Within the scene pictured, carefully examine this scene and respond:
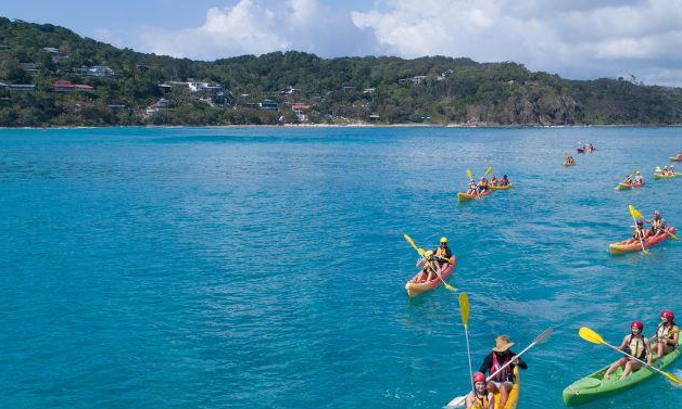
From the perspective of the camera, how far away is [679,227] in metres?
37.8

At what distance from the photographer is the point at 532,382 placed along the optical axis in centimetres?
1736

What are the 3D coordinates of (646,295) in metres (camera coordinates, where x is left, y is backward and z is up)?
(-13.38, -24.21, -4.02)

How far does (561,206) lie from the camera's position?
47955 mm

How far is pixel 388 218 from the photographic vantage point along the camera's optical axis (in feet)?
146

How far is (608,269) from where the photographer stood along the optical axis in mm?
28439

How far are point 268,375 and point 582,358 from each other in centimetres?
1023

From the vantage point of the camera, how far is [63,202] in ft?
175

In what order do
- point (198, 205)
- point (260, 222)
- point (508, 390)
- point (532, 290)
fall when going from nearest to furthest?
point (508, 390)
point (532, 290)
point (260, 222)
point (198, 205)

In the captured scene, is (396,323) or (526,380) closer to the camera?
(526,380)

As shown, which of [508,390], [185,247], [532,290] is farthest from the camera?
[185,247]

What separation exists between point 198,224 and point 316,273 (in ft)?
53.5

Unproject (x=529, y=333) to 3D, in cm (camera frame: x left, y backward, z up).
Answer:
(-693, -2080, -477)

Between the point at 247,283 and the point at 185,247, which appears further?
the point at 185,247

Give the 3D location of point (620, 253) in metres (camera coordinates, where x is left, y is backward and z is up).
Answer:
(-15.59, -31.01, -2.75)

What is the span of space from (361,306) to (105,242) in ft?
65.6

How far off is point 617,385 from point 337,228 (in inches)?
1051

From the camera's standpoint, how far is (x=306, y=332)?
21821 mm

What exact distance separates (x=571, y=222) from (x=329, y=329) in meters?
25.5

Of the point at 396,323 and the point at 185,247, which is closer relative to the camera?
the point at 396,323

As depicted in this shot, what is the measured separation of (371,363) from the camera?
19.0m

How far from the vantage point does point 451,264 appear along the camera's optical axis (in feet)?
89.0

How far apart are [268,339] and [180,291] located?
7.50m
